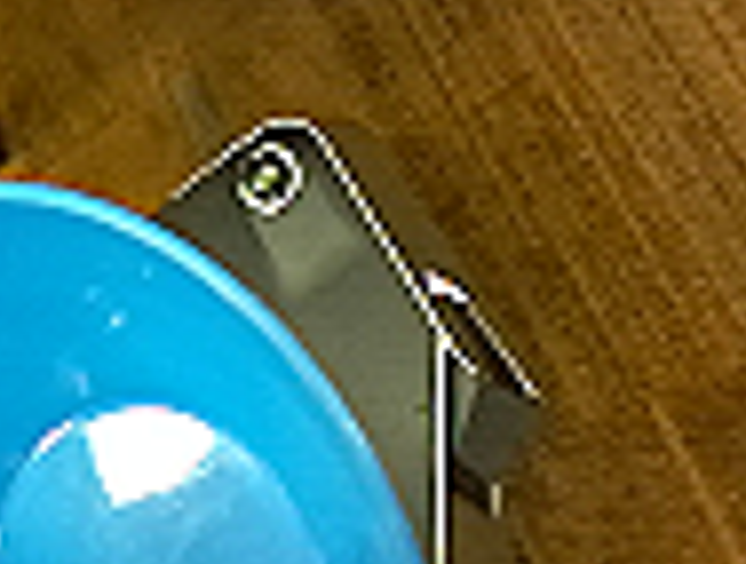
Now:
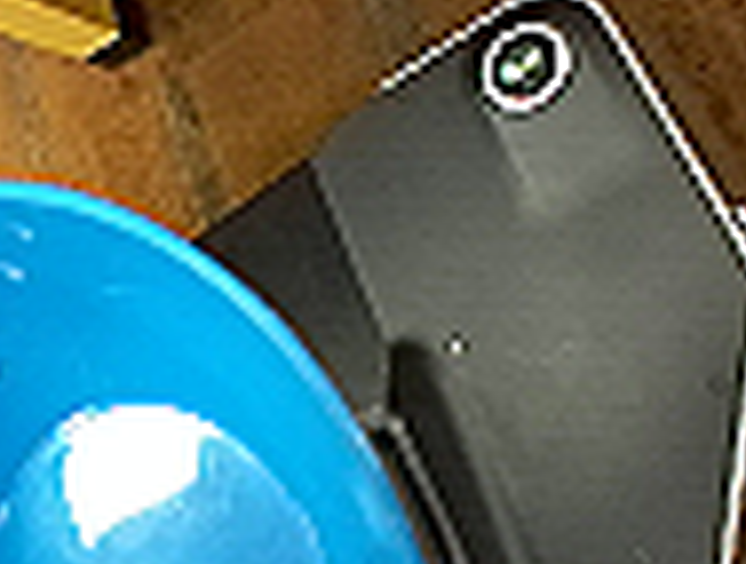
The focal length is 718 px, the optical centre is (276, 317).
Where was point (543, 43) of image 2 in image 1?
[280, 162]
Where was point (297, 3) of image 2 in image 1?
[131, 122]
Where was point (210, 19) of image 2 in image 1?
[57, 138]
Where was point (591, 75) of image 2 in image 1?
[314, 184]
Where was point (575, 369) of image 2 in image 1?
hidden
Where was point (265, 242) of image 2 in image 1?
hidden
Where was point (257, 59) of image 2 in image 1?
[102, 172]
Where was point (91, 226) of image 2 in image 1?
moved
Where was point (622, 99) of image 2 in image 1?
[336, 201]
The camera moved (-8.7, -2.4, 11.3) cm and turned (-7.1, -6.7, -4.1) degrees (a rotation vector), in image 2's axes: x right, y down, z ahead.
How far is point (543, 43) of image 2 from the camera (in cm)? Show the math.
Match in image 1: (280, 162)
Lens distortion: small
Without the rotation = (280, 162) rotated by (7.1, 6.7, 4.1) degrees = (381, 68)
Shift in x = 381 − 543 = -162 px
Pixels from centre = 381 − 276 = 105 px
Depth = (focal length × move right − pixels from centre × move ahead) ÷ shift = (718 × (-8.7) − 105 × 11.3) ÷ (-162) = (-6246.6 − 1186.5) ÷ (-162) = -7433.1 ÷ (-162) = 45.9 cm
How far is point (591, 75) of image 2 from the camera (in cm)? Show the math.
Match in image 1: (314, 184)
Lens distortion: small
Without the rotation = (314, 184) rotated by (7.1, 6.7, 4.1) degrees = (415, 93)
Shift in x = 415 − 591 = -176 px
Pixels from centre = 415 − 276 = 139 px
Depth = (focal length × move right − pixels from centre × move ahead) ÷ shift = (718 × (-8.7) − 139 × 11.3) ÷ (-176) = (-6246.6 − 1570.7) ÷ (-176) = -7817.3 ÷ (-176) = 44.4 cm
